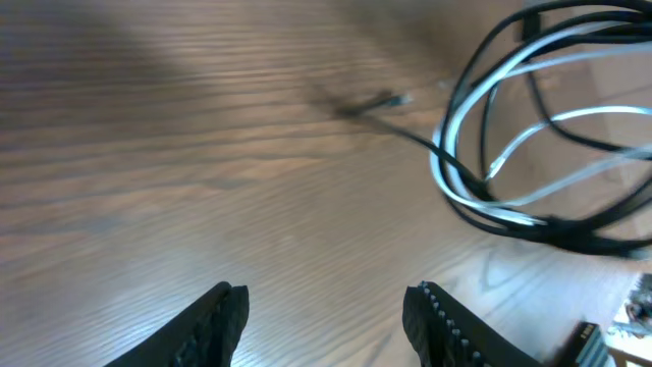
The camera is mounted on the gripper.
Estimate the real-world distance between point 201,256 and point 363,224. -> 152 millimetres
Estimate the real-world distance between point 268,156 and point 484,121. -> 333 millimetres
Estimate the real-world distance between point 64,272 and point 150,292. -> 49 millimetres
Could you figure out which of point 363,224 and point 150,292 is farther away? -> Point 363,224
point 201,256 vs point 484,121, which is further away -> Point 484,121
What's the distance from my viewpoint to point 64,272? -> 197 millimetres
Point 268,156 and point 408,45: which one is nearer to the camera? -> Point 268,156
